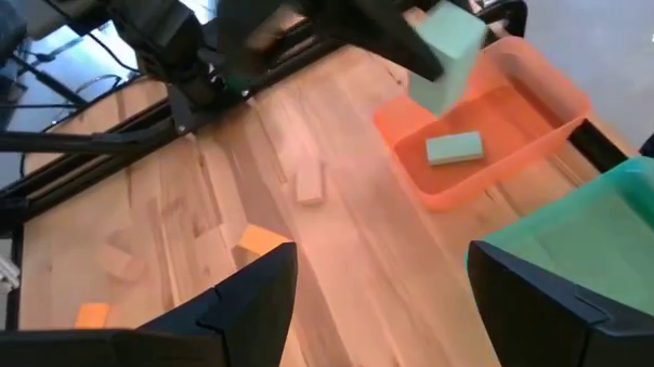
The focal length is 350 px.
In which direction and by how much should the end effector translate sideways to align with the teal block at pixel 456,147?
a. left 10.8 centimeters
b. right 10.8 centimeters
=> b
How far ahead, along the approach direction, is the teal block at pixel 456,147 from the gripper fingers?
a. 65.0 centimeters
b. 138.5 centimeters
c. 30.5 centimeters
=> c
